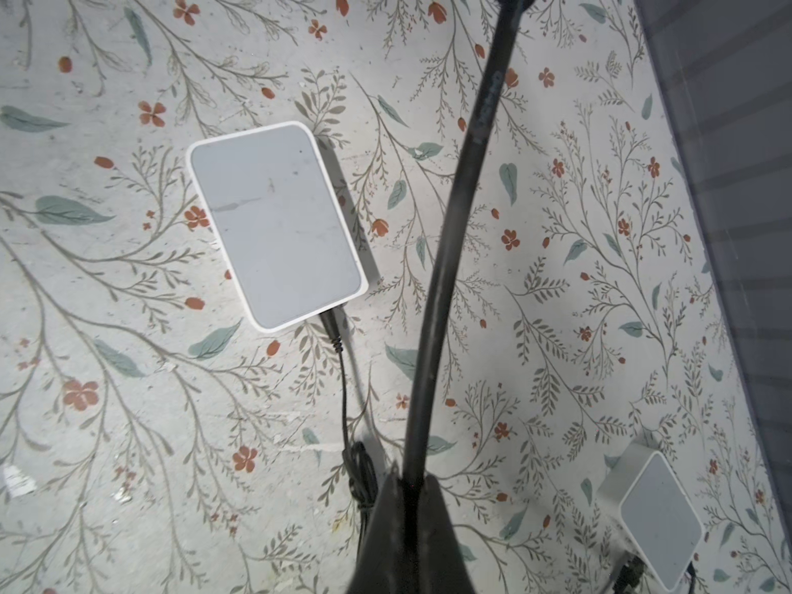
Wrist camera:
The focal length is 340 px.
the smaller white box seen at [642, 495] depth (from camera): 29.4 centimeters
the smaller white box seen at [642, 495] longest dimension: 10.9 centimeters
